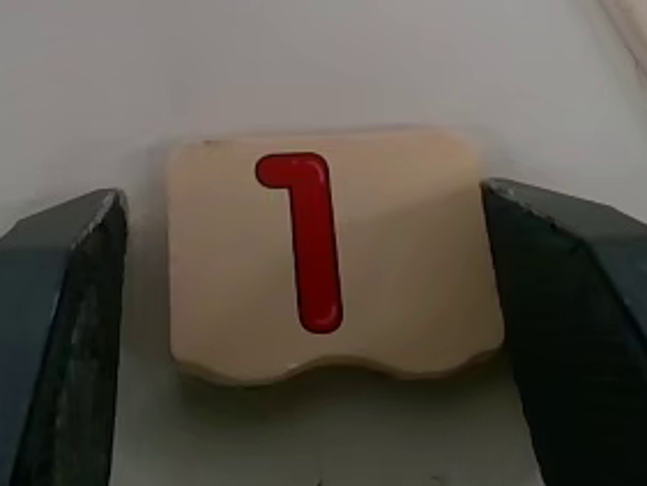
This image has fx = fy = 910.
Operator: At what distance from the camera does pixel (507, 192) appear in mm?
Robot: 101 millimetres
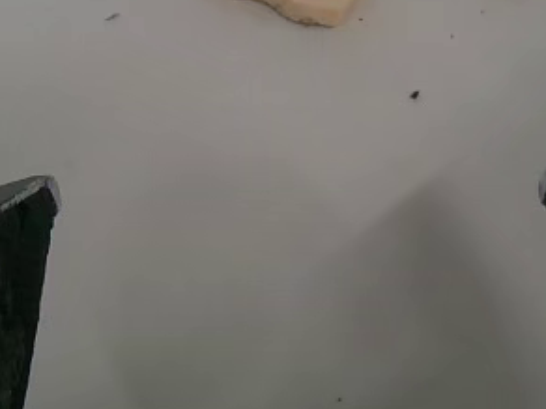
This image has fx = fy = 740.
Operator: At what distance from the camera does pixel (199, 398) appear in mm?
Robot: 109 millimetres
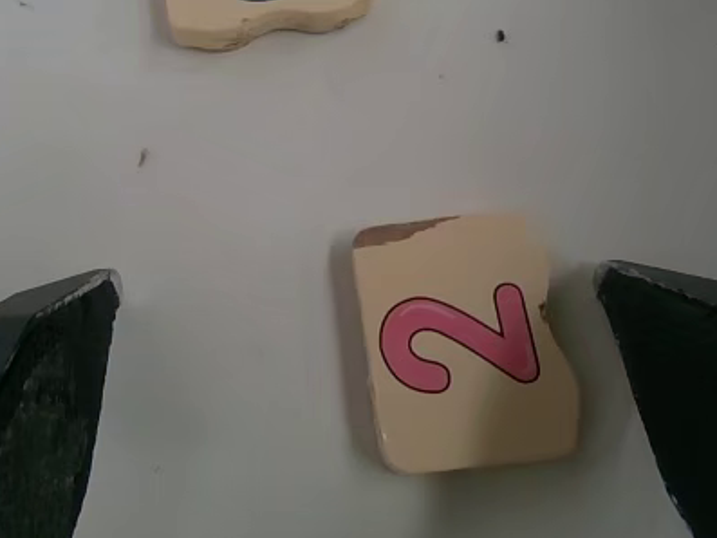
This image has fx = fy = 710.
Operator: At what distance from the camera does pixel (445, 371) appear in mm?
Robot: 102 millimetres
